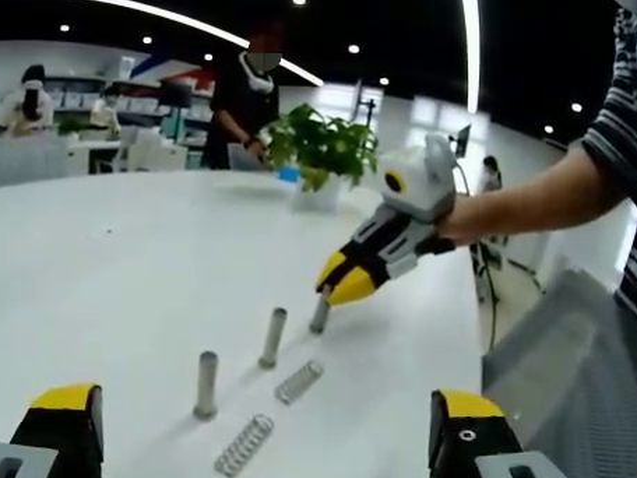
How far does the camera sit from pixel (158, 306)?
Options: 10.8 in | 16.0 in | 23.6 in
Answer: 10.8 in
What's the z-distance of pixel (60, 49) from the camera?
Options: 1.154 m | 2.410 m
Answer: 2.410 m
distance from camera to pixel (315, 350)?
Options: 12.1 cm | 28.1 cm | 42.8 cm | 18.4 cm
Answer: 28.1 cm
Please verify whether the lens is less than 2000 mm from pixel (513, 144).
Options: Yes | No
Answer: No
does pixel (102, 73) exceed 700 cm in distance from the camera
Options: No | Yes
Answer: No
